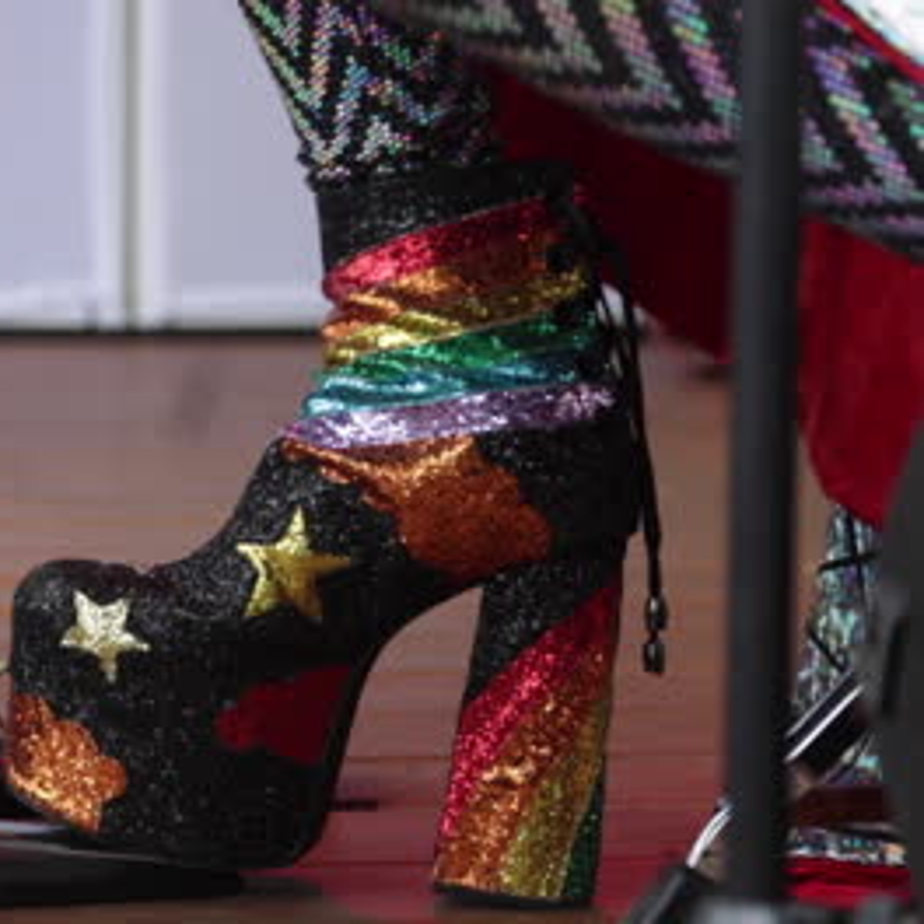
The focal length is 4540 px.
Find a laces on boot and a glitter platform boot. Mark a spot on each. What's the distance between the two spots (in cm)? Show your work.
Laces on boot: pixel (638, 428), depth ≈ 174.1 cm
Glitter platform boot: pixel (365, 551), depth ≈ 171.3 cm
Gap in the image plane ≈ 11.6 cm
Depth gap = 174.1 − 171.3 = 2.8 cm
Distance = √(gap in the image plane² + depth gap²) = √(11.6² + 2.8²) = 11.9 cm
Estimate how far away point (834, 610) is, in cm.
188.6
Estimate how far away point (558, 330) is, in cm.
171.4
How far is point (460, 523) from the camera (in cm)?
170.8
